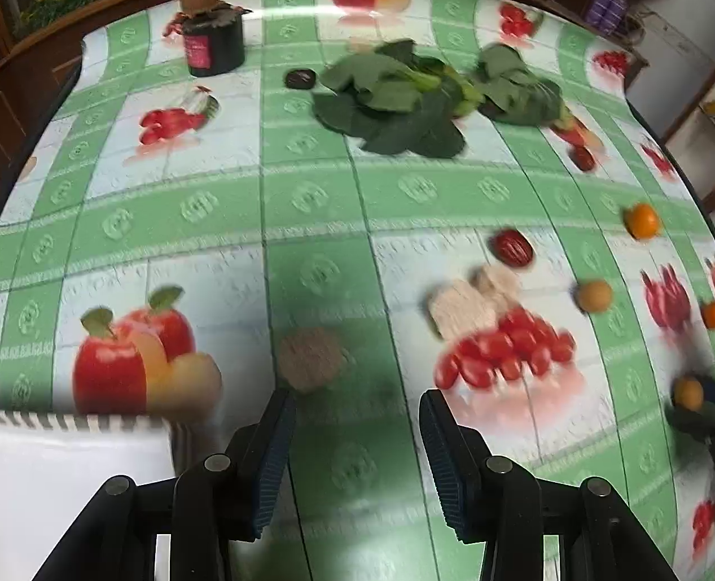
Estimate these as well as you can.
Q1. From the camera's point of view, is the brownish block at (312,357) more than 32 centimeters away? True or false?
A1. False

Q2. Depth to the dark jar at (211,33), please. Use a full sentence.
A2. The camera sees the dark jar at (211,33) at a depth of 22.0 centimeters.

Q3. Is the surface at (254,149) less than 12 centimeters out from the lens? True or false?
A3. False

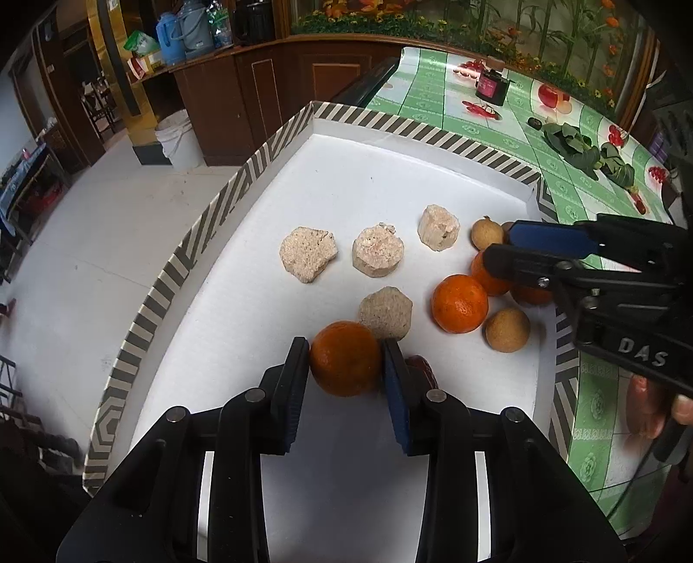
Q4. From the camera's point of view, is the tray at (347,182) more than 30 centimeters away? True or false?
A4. False

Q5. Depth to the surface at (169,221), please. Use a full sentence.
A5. The camera sees the surface at (169,221) at a depth of 121.5 centimeters.

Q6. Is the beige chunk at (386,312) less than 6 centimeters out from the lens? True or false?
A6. False

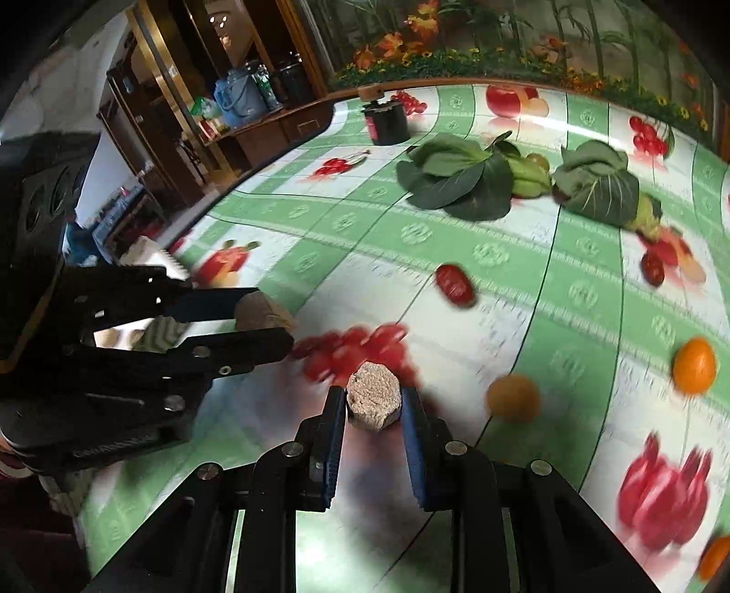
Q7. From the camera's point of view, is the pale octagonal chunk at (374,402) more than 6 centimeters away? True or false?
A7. True

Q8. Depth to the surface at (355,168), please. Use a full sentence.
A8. The camera sees the surface at (355,168) at a depth of 30.5 centimeters.

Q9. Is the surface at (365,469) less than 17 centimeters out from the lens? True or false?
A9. True

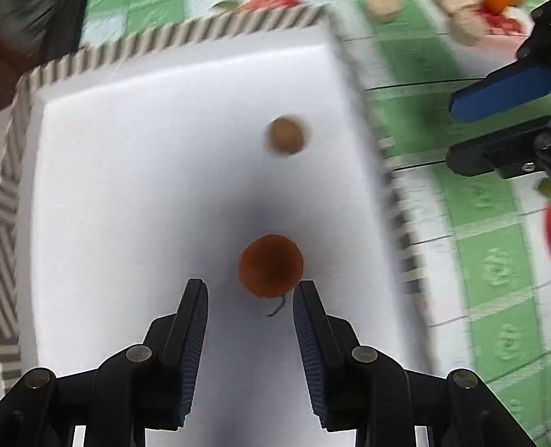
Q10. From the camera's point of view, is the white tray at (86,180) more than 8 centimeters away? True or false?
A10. True

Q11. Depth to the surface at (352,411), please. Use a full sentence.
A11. The camera sees the surface at (352,411) at a depth of 7.1 centimeters.

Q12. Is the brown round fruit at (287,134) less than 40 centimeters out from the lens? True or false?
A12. True

